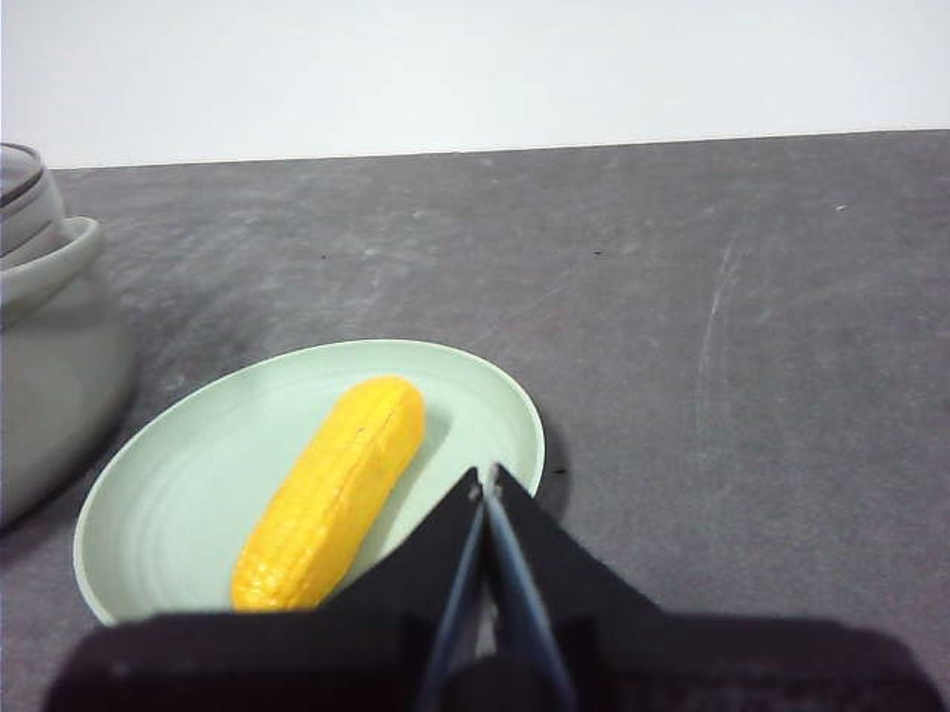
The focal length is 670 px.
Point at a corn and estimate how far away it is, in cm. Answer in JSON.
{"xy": [334, 491], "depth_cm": 26.2}
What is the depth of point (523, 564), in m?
0.09
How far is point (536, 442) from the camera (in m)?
0.29
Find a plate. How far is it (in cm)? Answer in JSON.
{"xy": [180, 491], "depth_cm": 31.5}
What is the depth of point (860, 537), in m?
0.26
